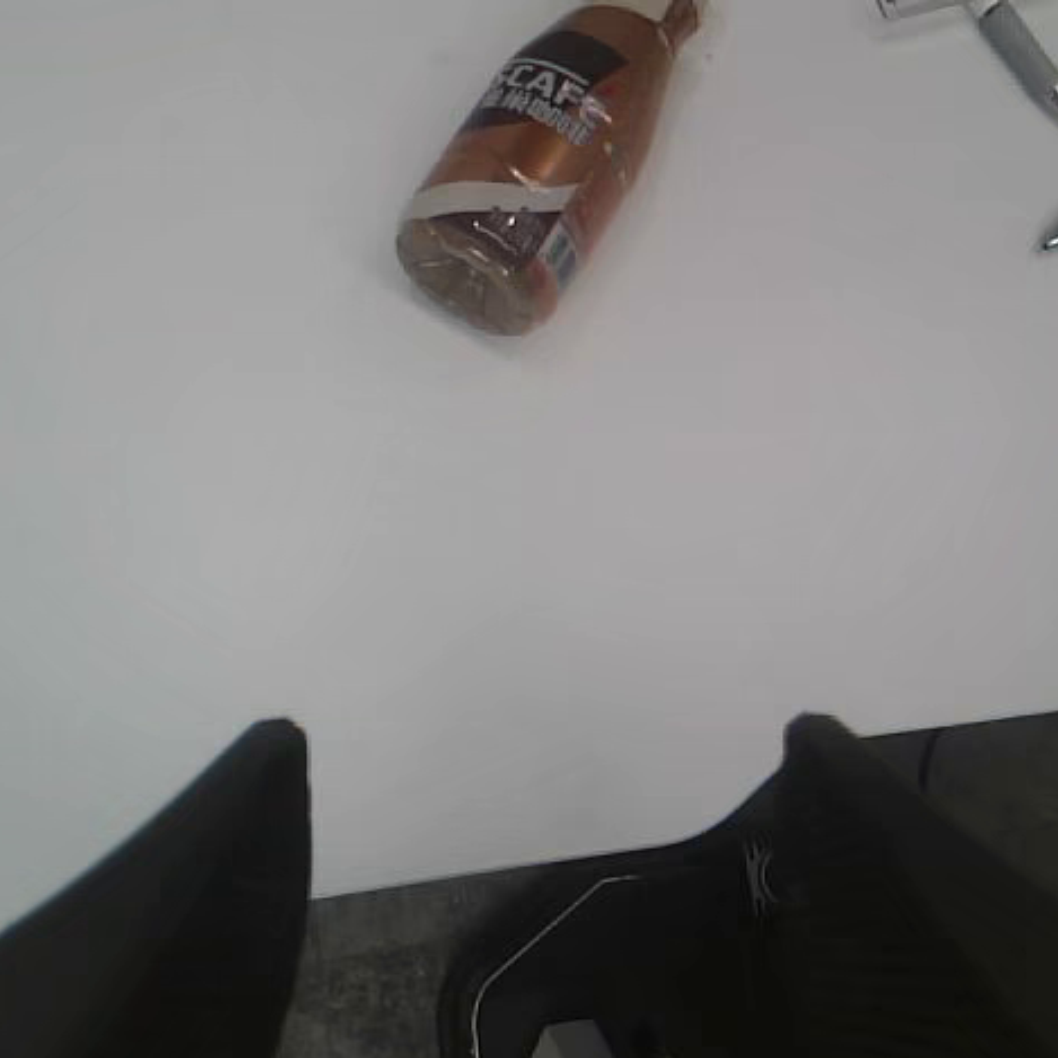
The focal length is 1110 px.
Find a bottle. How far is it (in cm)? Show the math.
Pixel: (508, 215)
Edge pixels: (486, 95), (627, 188)
Size in pixels = sqrt((627 - 486)**2 + (188 - 95)**2) = 169 px
Actual size ~ 5.5 cm
Distance from the camera = focal length * actual size / size in pixels = 1110 * 5.5 / 169 = 36.1 cm
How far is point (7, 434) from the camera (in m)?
0.366
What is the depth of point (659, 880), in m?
0.977
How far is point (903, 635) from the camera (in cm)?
38.3
